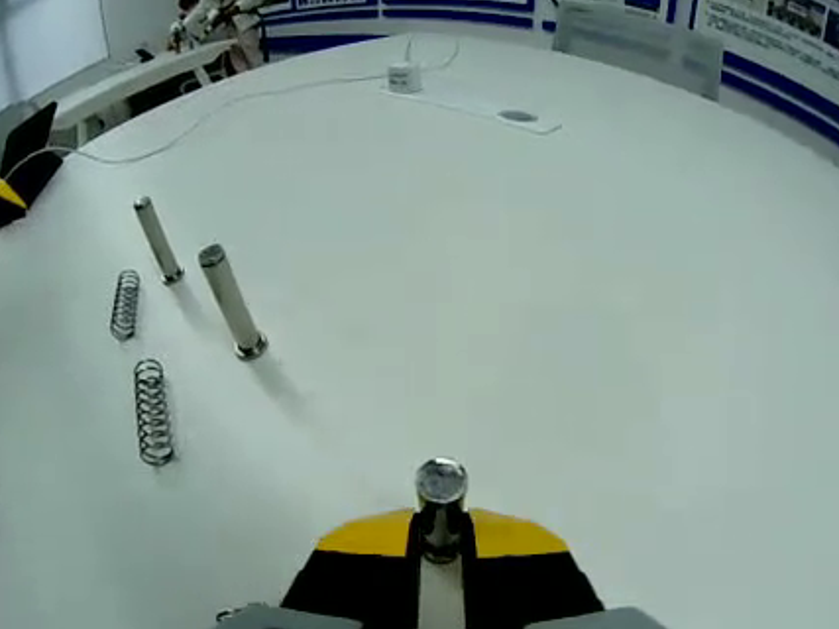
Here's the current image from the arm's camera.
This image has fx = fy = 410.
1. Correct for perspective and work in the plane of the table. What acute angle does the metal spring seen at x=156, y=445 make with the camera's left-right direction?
60 degrees
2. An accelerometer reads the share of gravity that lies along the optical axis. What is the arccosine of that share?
45 degrees
